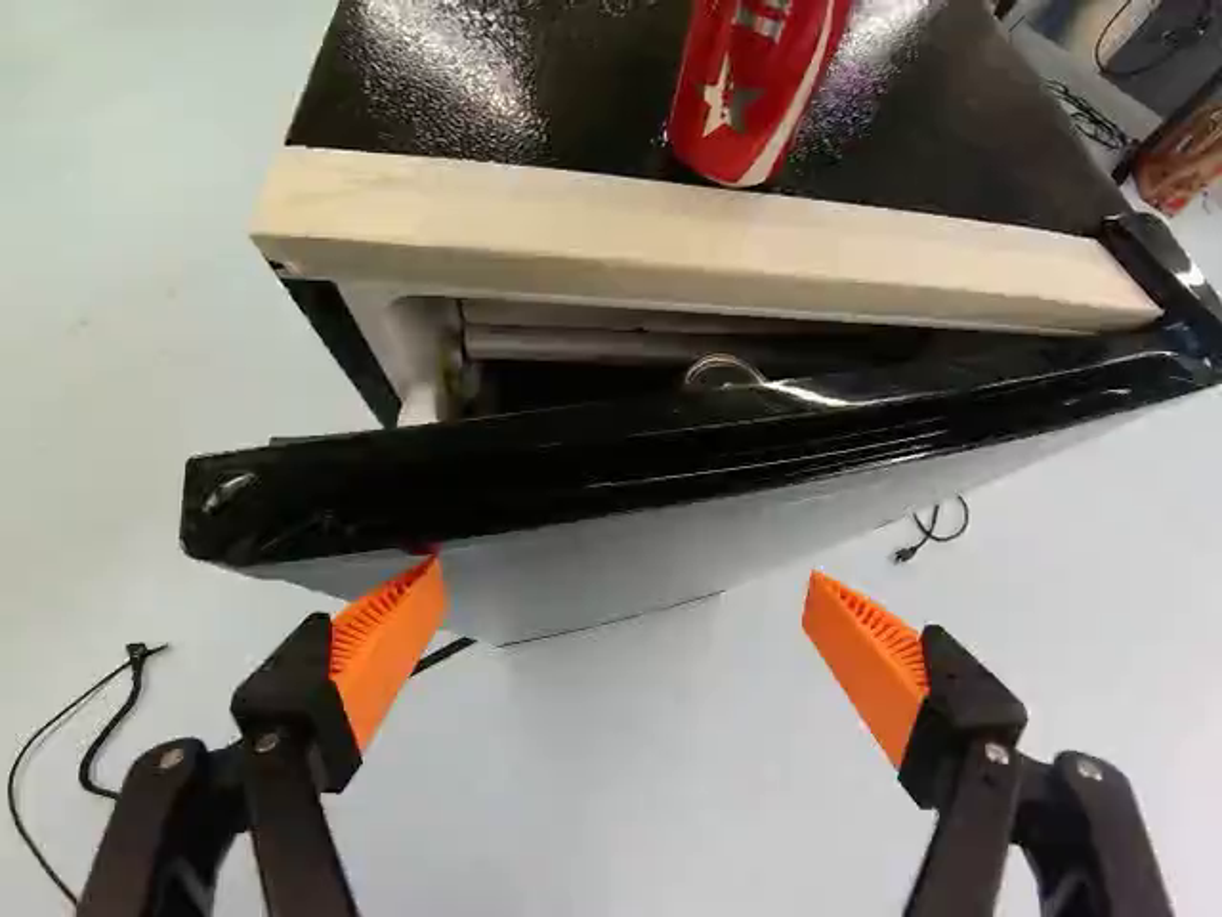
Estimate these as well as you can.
What's the distance from my viewpoint to the pale wooden strip at (686, 234)? Give it in cm. Roughly is fine.
Answer:
21
Would the pale wooden strip at (686, 234) go between two walls 11 centimeters apart?
Answer:
yes
Can you tell how far the red can at (755, 86) is from the camera? Give it in cm. Roughly is fine.
Answer:
18
